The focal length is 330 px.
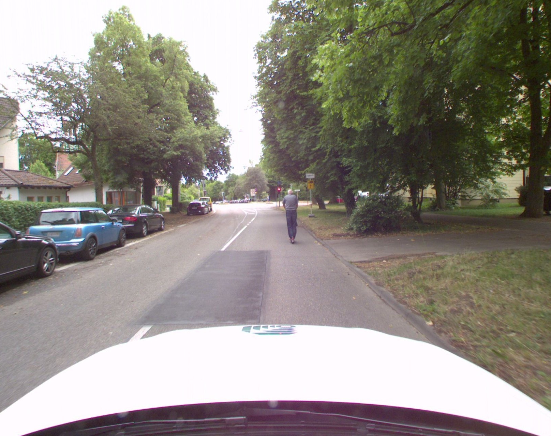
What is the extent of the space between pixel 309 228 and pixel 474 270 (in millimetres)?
10361

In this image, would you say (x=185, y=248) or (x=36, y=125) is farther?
(x=36, y=125)

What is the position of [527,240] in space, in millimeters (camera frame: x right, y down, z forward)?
(7205, 607, 9823)

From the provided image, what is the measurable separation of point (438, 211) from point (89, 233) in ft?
66.3

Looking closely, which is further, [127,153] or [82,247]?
[127,153]

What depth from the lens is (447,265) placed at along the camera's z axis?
251 inches

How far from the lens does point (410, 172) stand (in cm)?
1308

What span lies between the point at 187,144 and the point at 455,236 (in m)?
17.2

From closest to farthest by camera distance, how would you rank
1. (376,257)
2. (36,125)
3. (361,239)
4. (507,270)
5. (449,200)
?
(507,270)
(376,257)
(361,239)
(36,125)
(449,200)

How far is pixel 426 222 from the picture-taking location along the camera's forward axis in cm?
1500

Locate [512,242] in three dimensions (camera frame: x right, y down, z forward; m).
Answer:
(6.62, 0.66, 9.59)

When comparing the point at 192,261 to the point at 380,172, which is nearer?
the point at 192,261

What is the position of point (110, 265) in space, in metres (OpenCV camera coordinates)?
(-4.11, 1.14, 8.15)

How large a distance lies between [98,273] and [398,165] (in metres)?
10.6

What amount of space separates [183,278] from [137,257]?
3.29 meters

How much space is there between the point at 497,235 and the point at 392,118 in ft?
18.7

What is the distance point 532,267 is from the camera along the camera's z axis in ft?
20.2

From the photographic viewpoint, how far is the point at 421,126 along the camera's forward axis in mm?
11575

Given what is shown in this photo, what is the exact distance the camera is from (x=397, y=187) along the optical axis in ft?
44.0

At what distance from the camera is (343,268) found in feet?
24.4

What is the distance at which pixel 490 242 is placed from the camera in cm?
967

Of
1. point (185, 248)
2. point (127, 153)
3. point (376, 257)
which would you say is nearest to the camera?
point (376, 257)

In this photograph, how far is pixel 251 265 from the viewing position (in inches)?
308
